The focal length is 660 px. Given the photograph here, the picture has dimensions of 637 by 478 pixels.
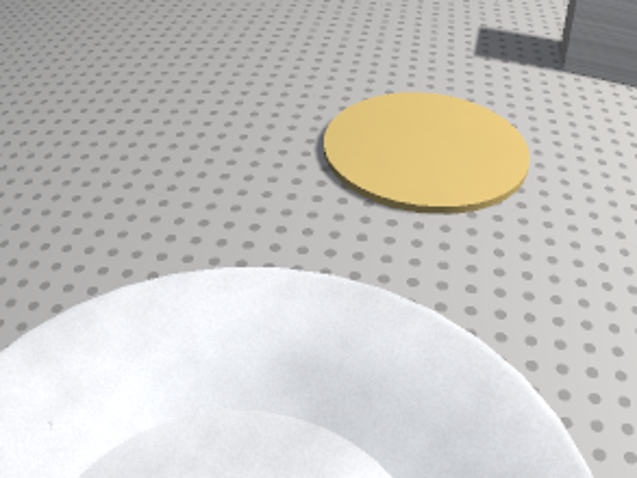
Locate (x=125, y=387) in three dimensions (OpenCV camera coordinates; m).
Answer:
(-0.060, 0.045, 0.194)

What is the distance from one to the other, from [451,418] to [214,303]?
82mm

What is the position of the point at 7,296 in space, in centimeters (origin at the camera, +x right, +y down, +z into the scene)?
(-12.1, 2.0, 23.8)

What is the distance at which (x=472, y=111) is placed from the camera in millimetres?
320

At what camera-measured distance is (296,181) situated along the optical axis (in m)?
0.28

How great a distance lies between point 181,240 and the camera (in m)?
0.26

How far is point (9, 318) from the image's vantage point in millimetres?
230

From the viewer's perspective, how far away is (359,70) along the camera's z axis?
36.2 centimetres

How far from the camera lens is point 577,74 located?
364 mm

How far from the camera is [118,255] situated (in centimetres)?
25.3

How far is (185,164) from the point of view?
0.30 m
